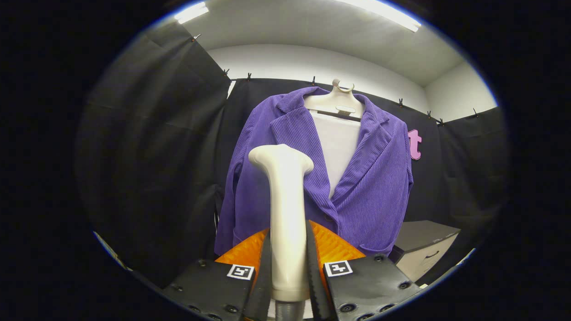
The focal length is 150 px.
How far away from the viewer does the spot at pixel [352, 168] sit in cm? Don't use digits. -> Twenty-six centimetres.
Distance of the purple corduroy jacket at pixel [373, 187] relative to the white panel at pixel [338, 146] in cm? Don't use digits. -> Twelve centimetres.
How far is the white panel at pixel [338, 146] from where the picture was taken in cm? Don't use digits. -> Thirty centimetres.
Quick one: depth of the purple corduroy jacket at pixel [373, 187] in cm? Don't use digits. -> Twenty-six centimetres.
How far is the steamer at pixel [284, 211] from where the picture was taken in cm? Don't use digits. -> Twelve centimetres.
